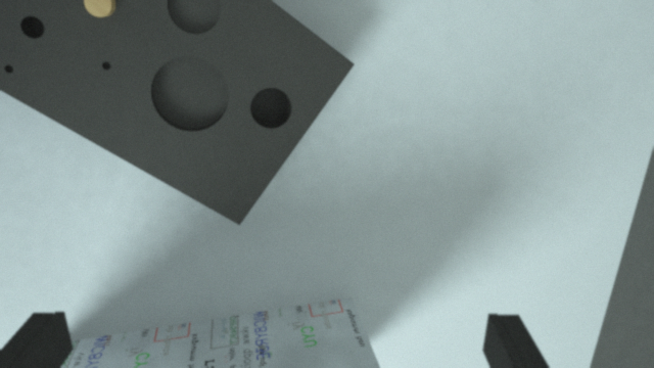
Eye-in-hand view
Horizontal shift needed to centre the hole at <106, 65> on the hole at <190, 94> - 4.4 centimeters
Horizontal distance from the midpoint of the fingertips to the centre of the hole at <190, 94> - 3.8 centimeters
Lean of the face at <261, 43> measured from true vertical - 90 degrees
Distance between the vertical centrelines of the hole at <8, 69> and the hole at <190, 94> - 8.9 centimeters
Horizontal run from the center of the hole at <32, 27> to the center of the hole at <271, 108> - 12.5 centimeters
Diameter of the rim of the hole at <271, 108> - 2.4 centimeters
